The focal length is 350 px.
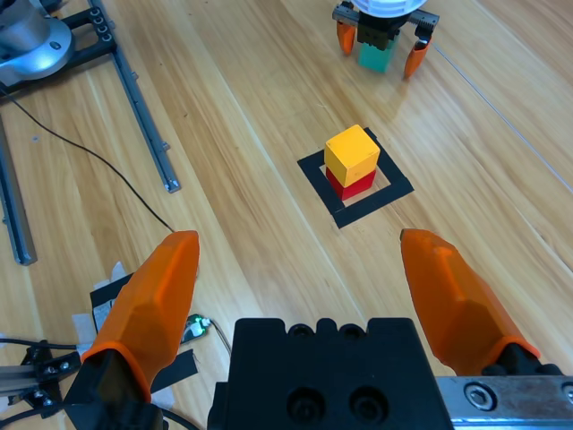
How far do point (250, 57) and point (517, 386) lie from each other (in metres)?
0.517

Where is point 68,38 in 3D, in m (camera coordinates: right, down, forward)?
(-0.307, -0.260, 0.489)

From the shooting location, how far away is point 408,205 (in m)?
0.407

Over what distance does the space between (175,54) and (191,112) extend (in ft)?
0.367

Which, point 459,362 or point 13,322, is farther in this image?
point 13,322

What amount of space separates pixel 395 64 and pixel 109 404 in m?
0.516

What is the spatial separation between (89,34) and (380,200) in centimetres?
50.3

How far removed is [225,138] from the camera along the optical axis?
456mm

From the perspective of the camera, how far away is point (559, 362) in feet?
1.113

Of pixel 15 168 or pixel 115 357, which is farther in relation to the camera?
pixel 15 168

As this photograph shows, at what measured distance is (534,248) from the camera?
379mm

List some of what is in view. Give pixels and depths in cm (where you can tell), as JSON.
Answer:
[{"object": "thin wire", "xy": [104, 160]}, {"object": "yellow cube", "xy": [351, 155], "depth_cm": 34.6}, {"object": "red cube", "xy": [354, 187], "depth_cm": 39.2}]

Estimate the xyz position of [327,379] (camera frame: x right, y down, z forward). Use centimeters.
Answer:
(0.8, 3.1, 6.9)

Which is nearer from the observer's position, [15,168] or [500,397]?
[500,397]

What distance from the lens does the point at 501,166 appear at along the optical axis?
0.416 meters

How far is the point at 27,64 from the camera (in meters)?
0.463

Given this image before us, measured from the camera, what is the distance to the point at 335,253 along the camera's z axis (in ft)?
1.288

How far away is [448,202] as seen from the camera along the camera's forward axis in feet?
1.329
